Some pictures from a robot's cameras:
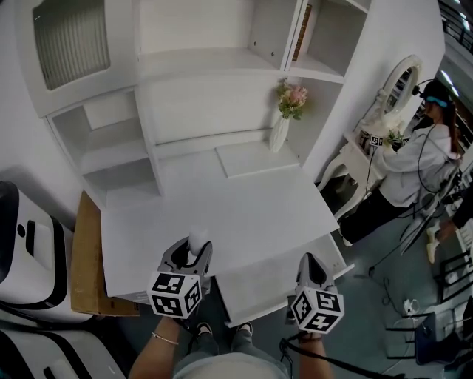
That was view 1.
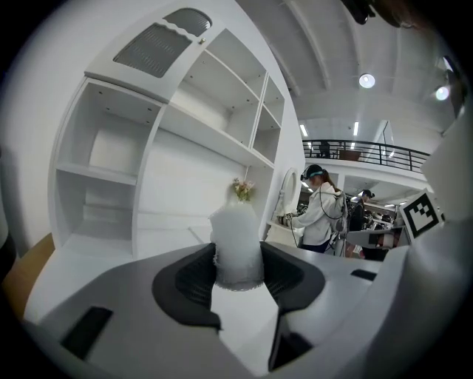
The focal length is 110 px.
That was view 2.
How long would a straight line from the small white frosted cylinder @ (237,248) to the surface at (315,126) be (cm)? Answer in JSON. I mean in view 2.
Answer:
{"value_cm": 662.0}
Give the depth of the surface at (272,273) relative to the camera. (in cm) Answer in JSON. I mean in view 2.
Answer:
{"value_cm": 8.2}
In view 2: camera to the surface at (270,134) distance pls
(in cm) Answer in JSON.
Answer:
{"value_cm": 78.8}
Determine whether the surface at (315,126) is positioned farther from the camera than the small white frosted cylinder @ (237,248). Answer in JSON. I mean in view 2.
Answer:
{"value": true}
